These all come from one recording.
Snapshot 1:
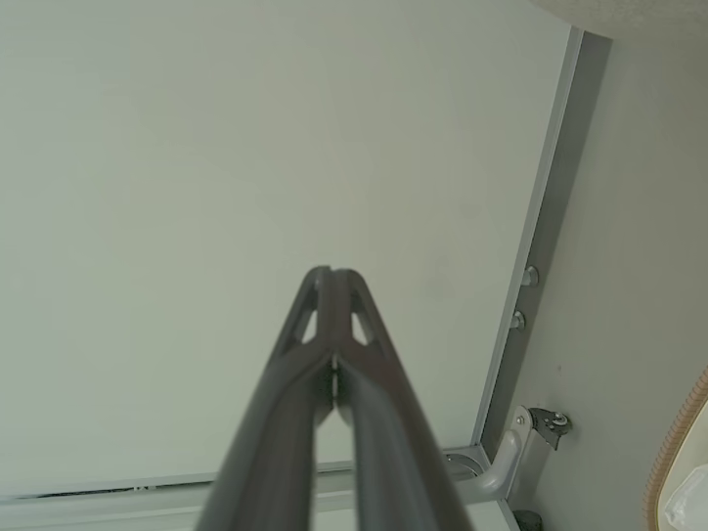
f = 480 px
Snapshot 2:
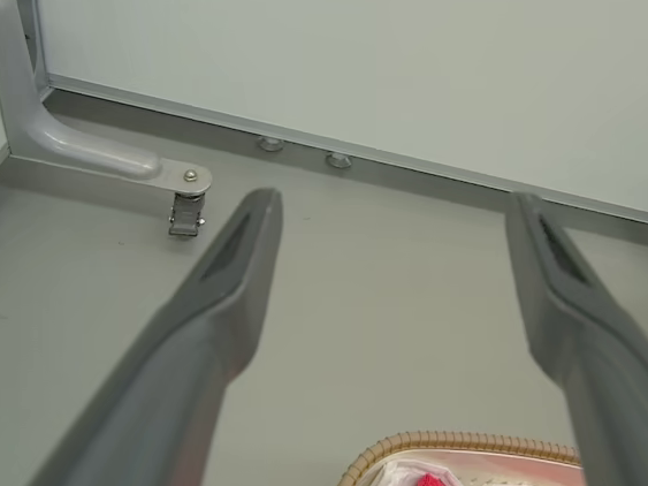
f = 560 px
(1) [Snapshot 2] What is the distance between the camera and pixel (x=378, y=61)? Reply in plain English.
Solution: Pixel (x=378, y=61) is at a depth of 68.0 cm.
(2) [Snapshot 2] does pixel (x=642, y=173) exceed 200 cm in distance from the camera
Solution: no
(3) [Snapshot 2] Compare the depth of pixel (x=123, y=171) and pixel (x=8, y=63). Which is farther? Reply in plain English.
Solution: Between pixel (x=8, y=63) and pixel (x=123, y=171), the one that lies farther from the camera is pixel (x=123, y=171).
